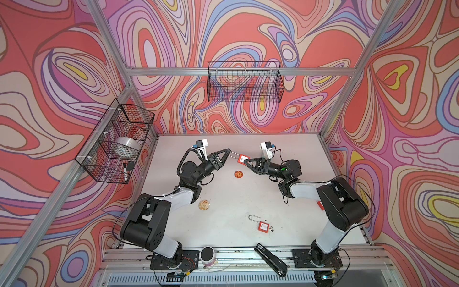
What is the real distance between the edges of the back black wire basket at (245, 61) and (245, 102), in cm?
23.7
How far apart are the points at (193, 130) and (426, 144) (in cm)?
115.2
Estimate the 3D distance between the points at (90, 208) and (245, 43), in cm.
99.6
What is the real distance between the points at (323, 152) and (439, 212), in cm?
61.7
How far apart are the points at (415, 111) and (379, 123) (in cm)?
15.4
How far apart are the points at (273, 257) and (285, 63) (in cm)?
92.9
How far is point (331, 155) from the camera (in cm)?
119.0
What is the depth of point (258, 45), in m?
0.868
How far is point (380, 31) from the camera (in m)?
0.781
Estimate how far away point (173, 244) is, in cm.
62.9
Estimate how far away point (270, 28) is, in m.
0.812
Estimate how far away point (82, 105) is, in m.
0.658
